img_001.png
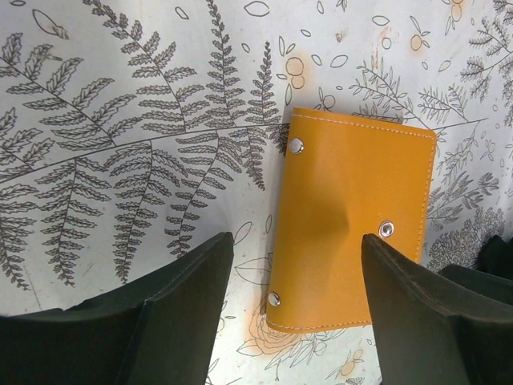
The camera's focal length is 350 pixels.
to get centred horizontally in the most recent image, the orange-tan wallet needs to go left.
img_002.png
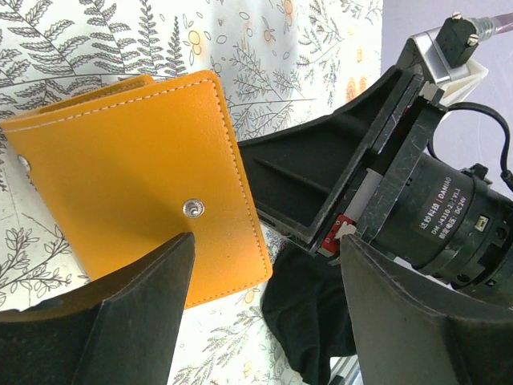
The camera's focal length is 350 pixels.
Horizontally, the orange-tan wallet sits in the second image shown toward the left.
